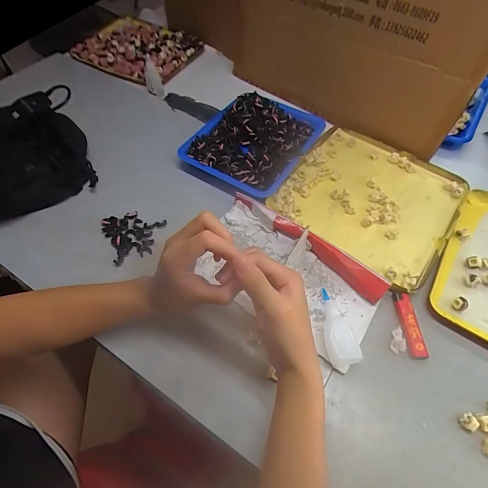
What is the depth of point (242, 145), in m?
0.52
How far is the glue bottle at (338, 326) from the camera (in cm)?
36.7
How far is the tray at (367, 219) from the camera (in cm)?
48.9
